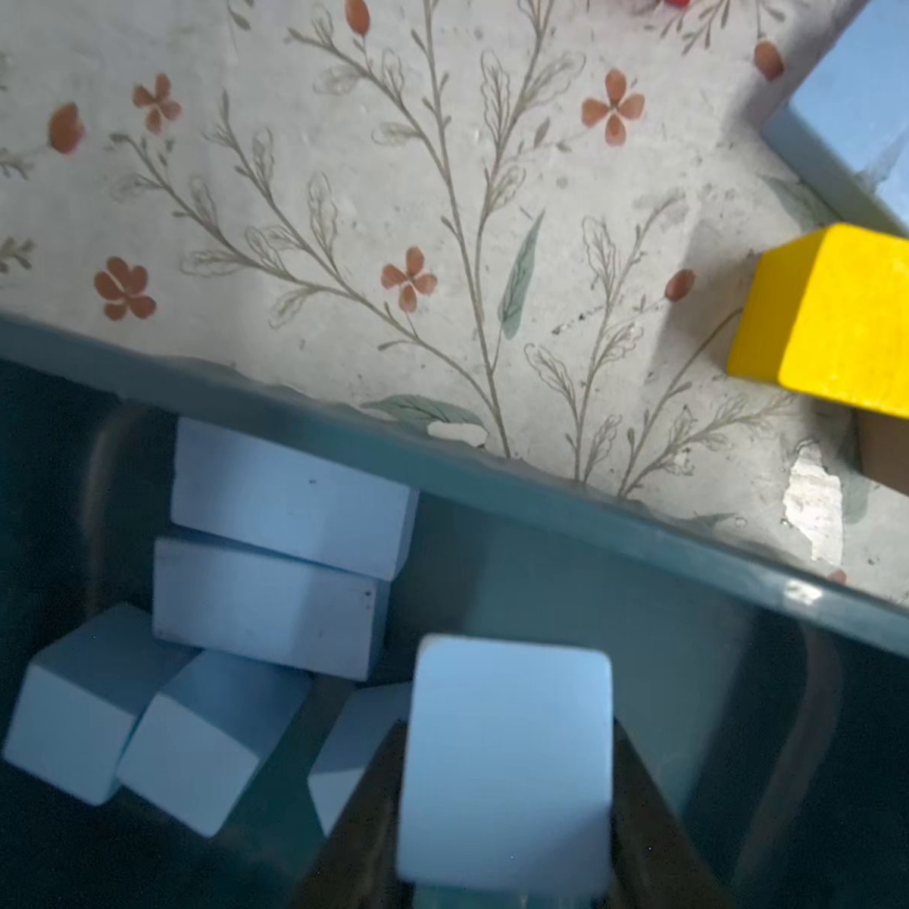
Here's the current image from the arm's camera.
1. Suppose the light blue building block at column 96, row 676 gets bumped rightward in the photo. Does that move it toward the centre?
Yes
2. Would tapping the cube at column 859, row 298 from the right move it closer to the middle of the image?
Yes
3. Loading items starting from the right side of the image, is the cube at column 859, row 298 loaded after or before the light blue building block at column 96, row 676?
Before
